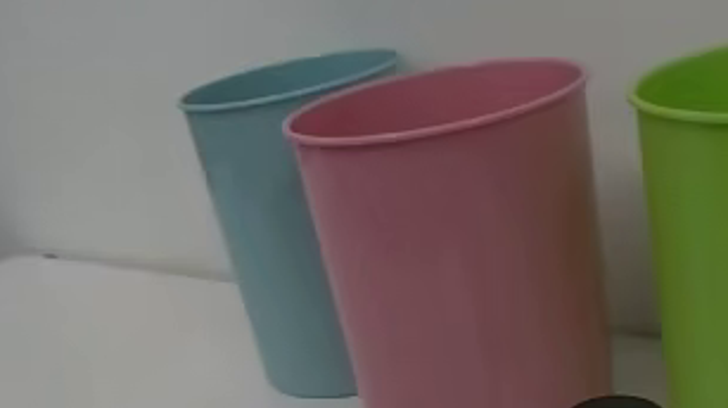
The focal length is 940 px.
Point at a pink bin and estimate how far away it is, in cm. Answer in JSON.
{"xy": [463, 245], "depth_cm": 45.7}
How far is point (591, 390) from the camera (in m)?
0.531
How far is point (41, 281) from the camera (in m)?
1.093
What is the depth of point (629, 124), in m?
0.626
